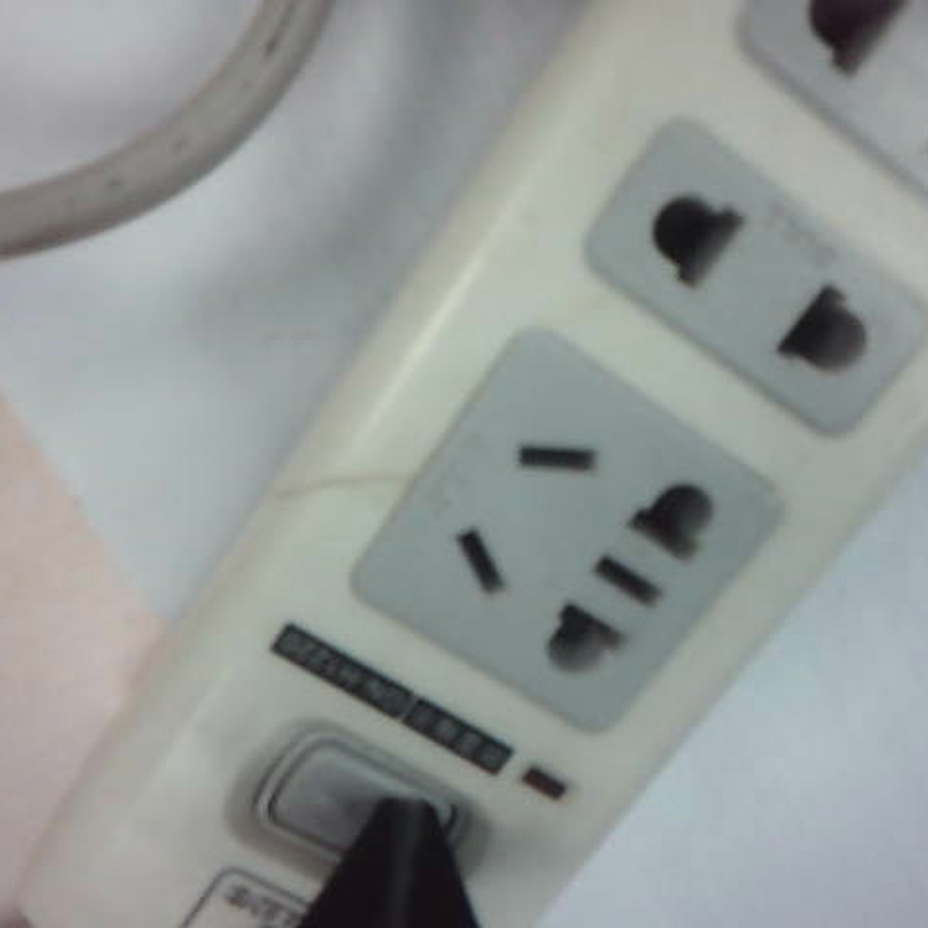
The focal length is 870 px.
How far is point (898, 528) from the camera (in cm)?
13.3
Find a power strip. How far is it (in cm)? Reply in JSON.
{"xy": [756, 227], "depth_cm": 8.4}
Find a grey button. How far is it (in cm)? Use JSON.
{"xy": [327, 793], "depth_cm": 9.9}
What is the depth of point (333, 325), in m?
0.118
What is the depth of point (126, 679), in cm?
13.2
